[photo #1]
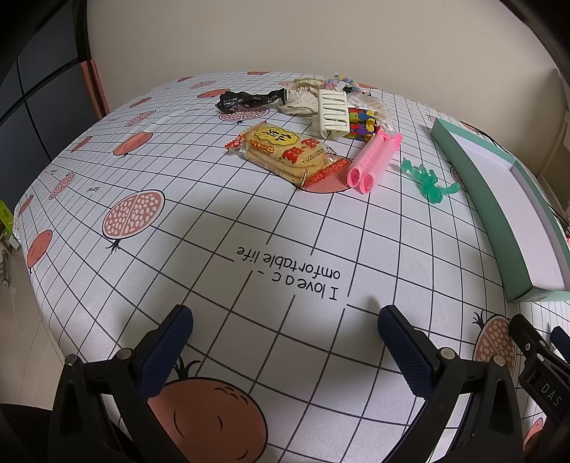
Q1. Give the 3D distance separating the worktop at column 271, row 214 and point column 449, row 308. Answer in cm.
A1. The distance separating the worktop at column 271, row 214 and point column 449, row 308 is roughly 14.2 cm.

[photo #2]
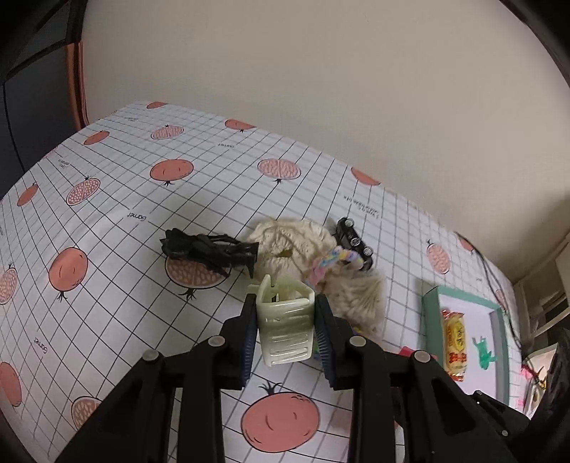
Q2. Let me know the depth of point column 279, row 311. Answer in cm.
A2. Seen from the camera, point column 279, row 311 lies at a depth of 10.9 cm.

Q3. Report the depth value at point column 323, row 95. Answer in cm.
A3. From the lens, point column 323, row 95 is about 36.1 cm away.

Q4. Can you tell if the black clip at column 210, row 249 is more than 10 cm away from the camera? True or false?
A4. True

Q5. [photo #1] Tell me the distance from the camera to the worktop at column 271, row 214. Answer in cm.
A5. From the lens, the worktop at column 271, row 214 is about 15.5 cm away.

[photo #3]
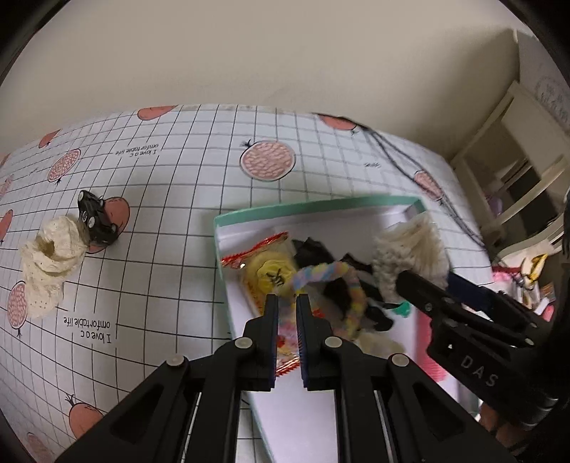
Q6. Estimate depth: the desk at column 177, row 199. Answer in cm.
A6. The camera's distance to the desk at column 177, row 199 comes out to 19.5 cm.

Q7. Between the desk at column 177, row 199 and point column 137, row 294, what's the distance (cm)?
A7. Measured point to point, the desk at column 177, row 199 and point column 137, row 294 are 9.8 cm apart.

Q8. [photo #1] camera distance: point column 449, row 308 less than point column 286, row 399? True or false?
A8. False

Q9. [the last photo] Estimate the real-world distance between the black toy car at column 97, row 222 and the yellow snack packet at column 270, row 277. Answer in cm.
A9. Taking depth into account, the black toy car at column 97, row 222 and the yellow snack packet at column 270, row 277 are 15.9 cm apart.

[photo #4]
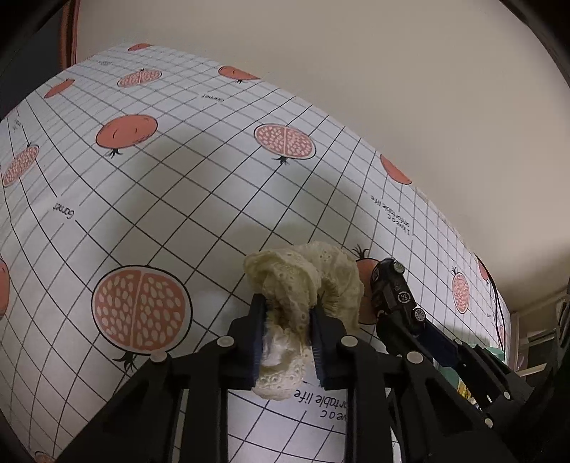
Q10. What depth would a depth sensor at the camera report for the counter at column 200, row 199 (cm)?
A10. From the viewpoint of this photo, the counter at column 200, row 199 is 15.8 cm away.

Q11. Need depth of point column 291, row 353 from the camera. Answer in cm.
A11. The depth of point column 291, row 353 is 10.1 cm.

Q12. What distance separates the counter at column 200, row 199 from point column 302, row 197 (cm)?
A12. Going straight from the counter at column 200, row 199 to point column 302, row 197 covers 9.0 cm.

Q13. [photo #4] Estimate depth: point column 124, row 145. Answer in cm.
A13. The z-distance from the camera to point column 124, row 145 is 15.0 cm.

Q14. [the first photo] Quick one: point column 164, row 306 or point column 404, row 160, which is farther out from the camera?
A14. Of point column 404, row 160 and point column 164, row 306, the one sitting further away is point column 404, row 160.

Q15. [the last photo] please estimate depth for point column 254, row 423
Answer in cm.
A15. Point column 254, row 423 has a depth from the camera of 10.6 cm.

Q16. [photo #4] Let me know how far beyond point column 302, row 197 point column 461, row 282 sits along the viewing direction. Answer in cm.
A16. The depth of point column 461, row 282 minus the depth of point column 302, row 197 comes out to 5.4 cm.

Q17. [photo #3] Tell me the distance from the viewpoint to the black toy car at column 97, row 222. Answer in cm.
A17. The distance between the lens and the black toy car at column 97, row 222 is 13.8 cm.

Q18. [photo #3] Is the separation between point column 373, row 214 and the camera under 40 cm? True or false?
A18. True

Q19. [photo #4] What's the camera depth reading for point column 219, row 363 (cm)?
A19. The camera's distance to point column 219, row 363 comes out to 6.6 cm.

